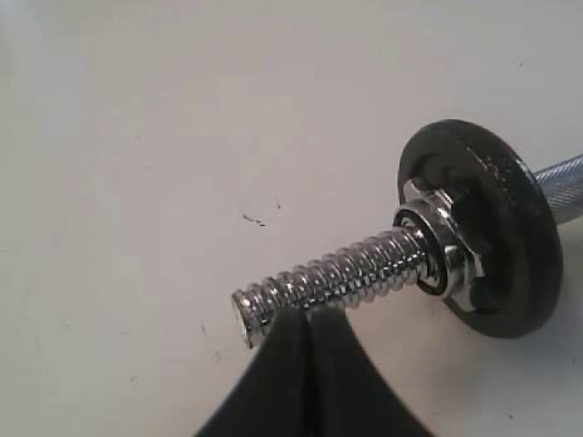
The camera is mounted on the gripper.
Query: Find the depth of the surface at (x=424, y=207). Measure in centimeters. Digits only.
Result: 21.8
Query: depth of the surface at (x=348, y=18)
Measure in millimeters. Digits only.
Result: 460
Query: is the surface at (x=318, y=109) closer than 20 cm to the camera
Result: No
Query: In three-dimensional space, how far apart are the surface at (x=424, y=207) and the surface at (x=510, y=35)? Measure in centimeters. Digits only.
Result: 27.2
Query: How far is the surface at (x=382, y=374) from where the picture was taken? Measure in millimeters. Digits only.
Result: 236
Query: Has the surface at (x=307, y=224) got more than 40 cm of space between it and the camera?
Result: No
